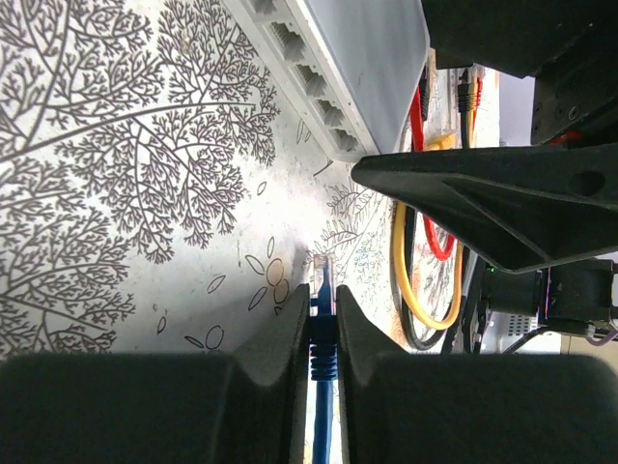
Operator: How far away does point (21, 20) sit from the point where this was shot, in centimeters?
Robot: Around 7.1 centimeters
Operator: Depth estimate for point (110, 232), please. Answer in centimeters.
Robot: Around 8.7 centimeters
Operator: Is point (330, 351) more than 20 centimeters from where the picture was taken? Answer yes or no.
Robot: No
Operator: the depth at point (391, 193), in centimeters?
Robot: Around 15.9 centimeters
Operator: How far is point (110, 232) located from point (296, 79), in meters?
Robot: Around 0.073 meters
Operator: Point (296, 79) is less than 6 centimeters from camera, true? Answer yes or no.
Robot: No
